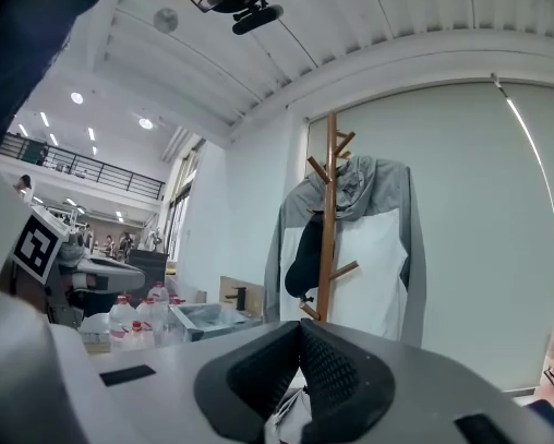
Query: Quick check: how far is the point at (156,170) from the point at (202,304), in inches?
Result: Best guess: 266.7 in.
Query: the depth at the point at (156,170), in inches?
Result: Looks like 226.7 in.
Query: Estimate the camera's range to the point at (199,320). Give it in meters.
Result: It's 1.047 m away.
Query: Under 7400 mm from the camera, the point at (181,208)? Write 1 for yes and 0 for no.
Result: 1
